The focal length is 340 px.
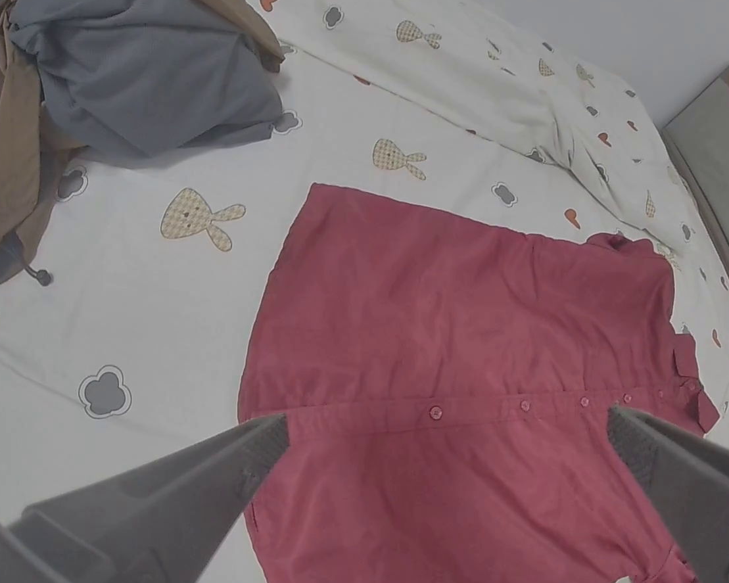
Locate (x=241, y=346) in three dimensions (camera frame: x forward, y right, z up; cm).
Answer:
(30.4, -10.9, -4.9)

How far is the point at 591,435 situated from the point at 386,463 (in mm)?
252

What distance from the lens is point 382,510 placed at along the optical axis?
0.263 m

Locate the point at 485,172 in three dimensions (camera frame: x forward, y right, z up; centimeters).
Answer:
(49.0, 18.6, 18.6)

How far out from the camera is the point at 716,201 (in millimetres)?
695

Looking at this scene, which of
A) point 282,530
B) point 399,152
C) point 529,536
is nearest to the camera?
point 282,530

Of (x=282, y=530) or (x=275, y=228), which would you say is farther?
(x=275, y=228)

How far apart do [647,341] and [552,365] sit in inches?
7.97

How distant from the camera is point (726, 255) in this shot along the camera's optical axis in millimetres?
653

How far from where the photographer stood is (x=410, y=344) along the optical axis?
330 millimetres

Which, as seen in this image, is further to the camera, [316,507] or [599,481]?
[599,481]

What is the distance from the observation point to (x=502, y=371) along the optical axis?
1.132 ft

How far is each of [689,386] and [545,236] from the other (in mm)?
341

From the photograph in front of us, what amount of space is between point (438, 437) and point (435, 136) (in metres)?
0.429

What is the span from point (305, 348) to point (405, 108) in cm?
41.7

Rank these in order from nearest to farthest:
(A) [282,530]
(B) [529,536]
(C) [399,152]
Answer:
(A) [282,530], (B) [529,536], (C) [399,152]

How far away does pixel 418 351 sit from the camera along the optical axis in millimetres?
329

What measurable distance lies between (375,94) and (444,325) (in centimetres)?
39.2

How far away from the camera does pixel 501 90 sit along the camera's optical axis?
0.496m

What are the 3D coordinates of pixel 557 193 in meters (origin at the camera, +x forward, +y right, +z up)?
(0.523, 0.337, 0.171)

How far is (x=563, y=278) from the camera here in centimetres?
41.1

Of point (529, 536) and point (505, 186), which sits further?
point (505, 186)

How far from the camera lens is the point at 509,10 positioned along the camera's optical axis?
70.5 centimetres
